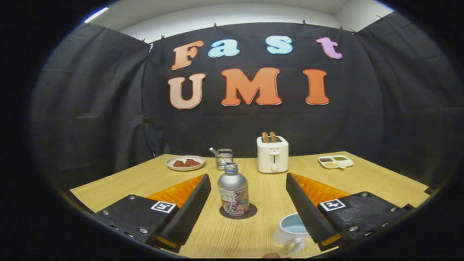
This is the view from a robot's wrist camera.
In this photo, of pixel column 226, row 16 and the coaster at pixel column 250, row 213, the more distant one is pixel column 226, row 16.
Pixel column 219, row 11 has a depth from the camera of 861 mm.
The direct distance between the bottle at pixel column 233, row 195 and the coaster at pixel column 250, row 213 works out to 97 mm.
